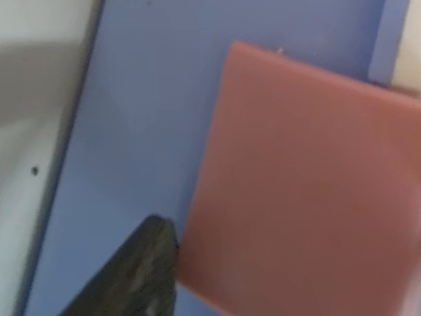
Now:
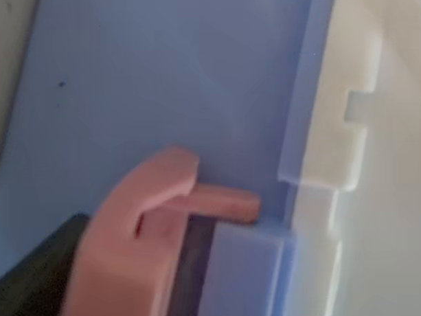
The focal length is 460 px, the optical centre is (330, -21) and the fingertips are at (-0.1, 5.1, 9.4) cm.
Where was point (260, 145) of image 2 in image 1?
[347, 53]
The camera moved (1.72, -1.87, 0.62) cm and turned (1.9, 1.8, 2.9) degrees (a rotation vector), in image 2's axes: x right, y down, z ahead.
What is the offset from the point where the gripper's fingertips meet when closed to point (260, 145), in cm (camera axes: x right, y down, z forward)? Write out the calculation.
Same point in image 1: (347, 53)
Lens distortion: small
With the camera's turn undone = (347, 53) rotated by (-1.9, -1.8, -2.9) degrees = (337, 68)
Shift in x = 337 - 260 = 77 px
Pixels from centre = 337 - 330 = 7 px
Depth = (focal length * move right - pixels from centre * move ahead) / shift = (460 * 1.72 - 7 * 0.62) / 77 = (791.2 - 4.34) / 77 = 786.86 / 77 = 10.2 cm
Right of the camera ~ -1.5 cm
Down from the camera ~ 3.4 cm
Offset = (right, down, depth) - fingertips = (-1.5, 3.4, 10.2) - (-0.1, 5.1, 9.4) = (-1.4, -1.7, 0.8) cm
Between the fingers? maybe
